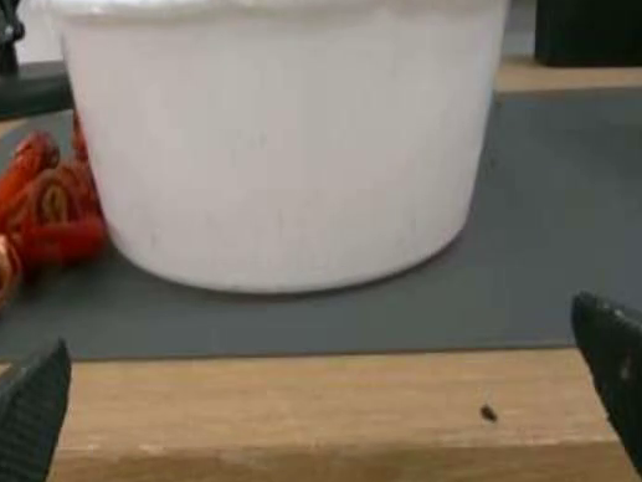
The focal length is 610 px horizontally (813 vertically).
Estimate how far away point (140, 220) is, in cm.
25.2
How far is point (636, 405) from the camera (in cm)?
10.1
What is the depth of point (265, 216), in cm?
22.8
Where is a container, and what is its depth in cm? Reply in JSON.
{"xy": [286, 121], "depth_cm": 21.2}
